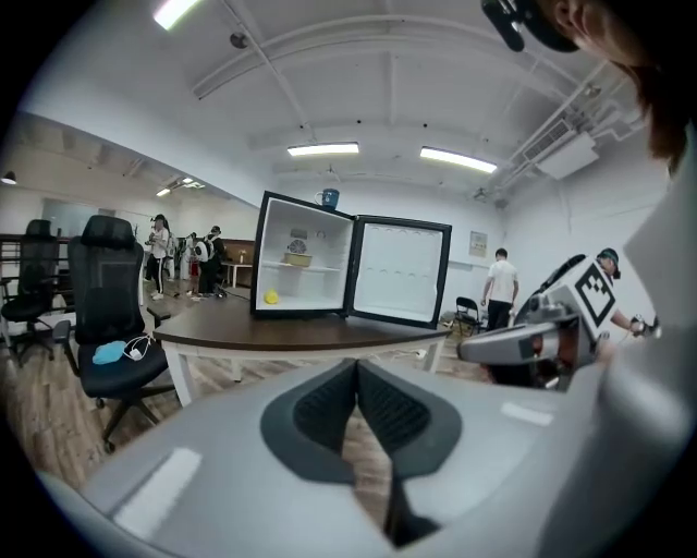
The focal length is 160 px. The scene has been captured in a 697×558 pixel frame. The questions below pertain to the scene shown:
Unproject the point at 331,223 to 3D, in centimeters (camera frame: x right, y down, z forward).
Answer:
(-10.7, -27.6, 82.0)

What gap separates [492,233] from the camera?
333.5 cm

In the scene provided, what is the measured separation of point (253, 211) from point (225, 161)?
65.34 inches

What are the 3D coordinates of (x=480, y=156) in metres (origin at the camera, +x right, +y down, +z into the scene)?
(2.490, -2.350, 2.261)

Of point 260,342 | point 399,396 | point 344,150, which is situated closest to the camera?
point 399,396

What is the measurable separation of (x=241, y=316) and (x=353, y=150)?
288.7cm

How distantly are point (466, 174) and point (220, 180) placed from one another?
5119mm

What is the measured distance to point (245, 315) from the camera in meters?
0.614

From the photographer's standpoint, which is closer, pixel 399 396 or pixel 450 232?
pixel 399 396

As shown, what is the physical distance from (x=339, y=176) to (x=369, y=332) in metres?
4.203

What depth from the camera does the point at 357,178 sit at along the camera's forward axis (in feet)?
12.251

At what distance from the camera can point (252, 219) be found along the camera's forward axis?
394.9 centimetres

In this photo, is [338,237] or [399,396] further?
[338,237]

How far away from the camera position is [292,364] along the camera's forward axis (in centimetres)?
148.4

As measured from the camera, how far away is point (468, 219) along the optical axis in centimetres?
343.6

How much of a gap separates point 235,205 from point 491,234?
22.264 feet

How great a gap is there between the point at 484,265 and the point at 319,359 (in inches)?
173.36

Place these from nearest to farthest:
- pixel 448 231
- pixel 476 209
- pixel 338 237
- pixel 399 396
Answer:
1. pixel 399 396
2. pixel 448 231
3. pixel 338 237
4. pixel 476 209

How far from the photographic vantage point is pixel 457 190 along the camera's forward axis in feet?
11.098

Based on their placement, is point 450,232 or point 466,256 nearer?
point 450,232

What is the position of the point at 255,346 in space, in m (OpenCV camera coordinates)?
(-0.292, 0.207, 0.432)

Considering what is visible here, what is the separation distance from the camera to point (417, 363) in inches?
67.13

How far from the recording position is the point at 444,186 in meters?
3.417
